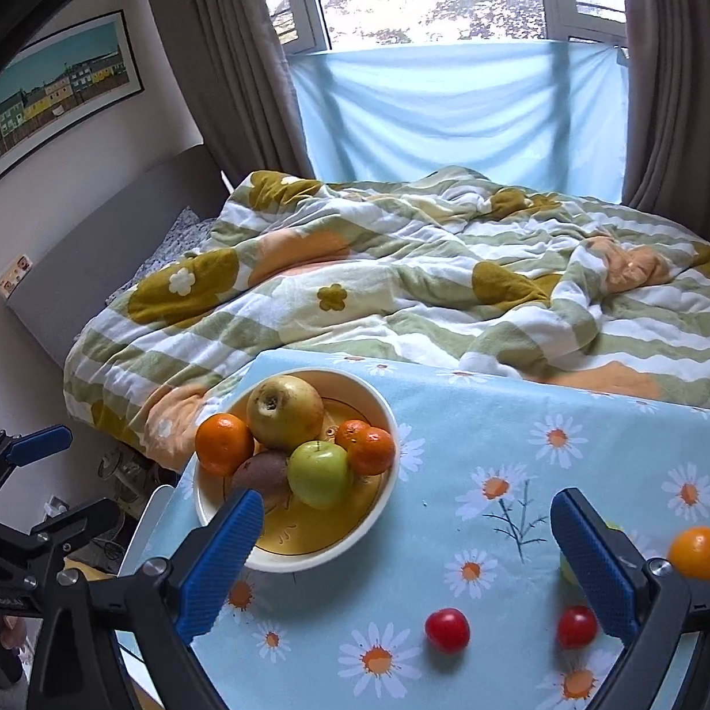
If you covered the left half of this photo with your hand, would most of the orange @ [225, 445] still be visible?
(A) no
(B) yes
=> A
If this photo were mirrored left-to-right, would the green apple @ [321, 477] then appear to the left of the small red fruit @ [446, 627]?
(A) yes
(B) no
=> B
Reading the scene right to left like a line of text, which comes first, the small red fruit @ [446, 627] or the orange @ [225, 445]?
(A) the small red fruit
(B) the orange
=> A
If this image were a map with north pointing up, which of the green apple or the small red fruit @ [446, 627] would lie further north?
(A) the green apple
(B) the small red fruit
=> A
